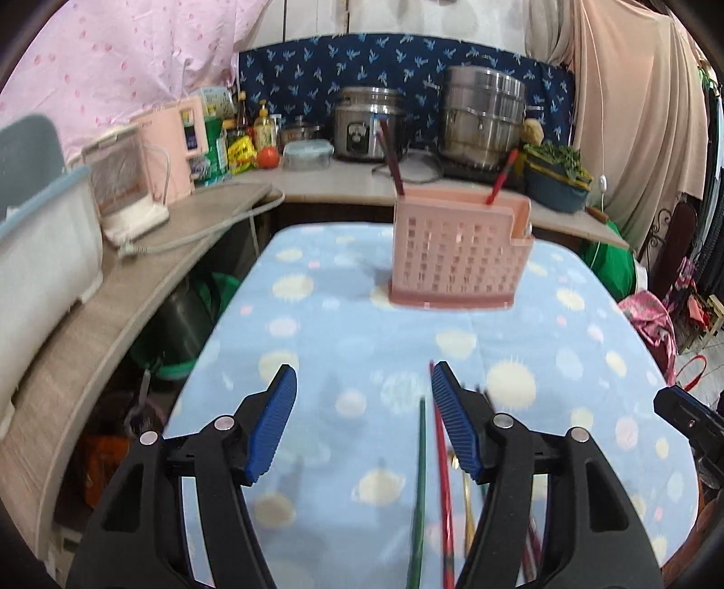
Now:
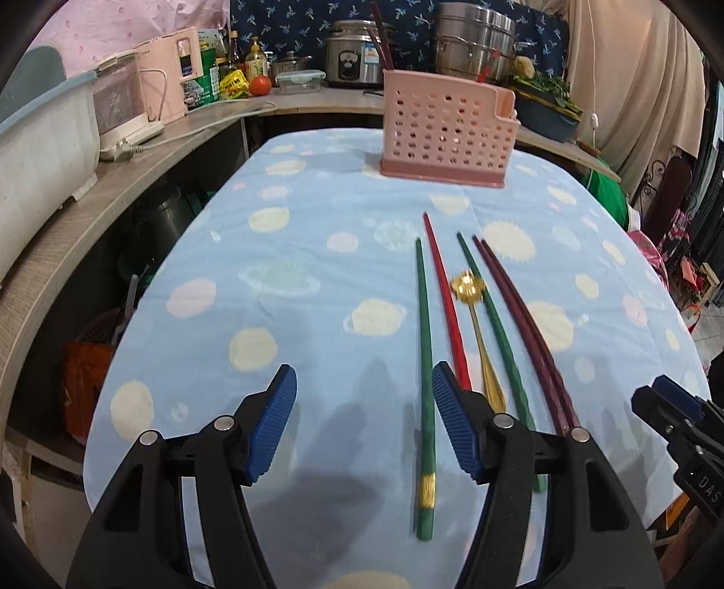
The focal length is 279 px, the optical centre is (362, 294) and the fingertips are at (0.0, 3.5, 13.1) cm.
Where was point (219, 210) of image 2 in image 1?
[228, 345]
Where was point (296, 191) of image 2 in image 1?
[304, 327]
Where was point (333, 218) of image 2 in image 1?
[341, 371]
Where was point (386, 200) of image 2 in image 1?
[394, 344]
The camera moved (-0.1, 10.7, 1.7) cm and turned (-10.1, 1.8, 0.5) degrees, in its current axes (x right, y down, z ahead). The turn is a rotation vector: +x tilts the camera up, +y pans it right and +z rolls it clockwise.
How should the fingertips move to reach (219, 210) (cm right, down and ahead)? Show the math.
In image 1: (228, 345)
Lens distortion: too large to triangulate
Depth ≈ 29.1 cm
Right of the camera ≈ -17.1 cm
Down from the camera ≈ -9.9 cm
From the fingertips = (right, down, depth) - fingertips = (-17.1, -9.9, 29.1) - (0.0, 3.5, 13.1) = (-17.1, -13.4, 16.0) cm
Between the fingers? no
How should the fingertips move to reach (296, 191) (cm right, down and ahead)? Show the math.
In image 1: (304, 327)
Lens distortion: too large to triangulate
Depth ≈ 31.7 cm
Right of the camera ≈ -8.1 cm
Down from the camera ≈ -12.4 cm
From the fingertips = (right, down, depth) - fingertips = (-8.1, -12.4, 31.7) - (0.0, 3.5, 13.1) = (-8.1, -15.9, 18.6) cm
Between the fingers? no
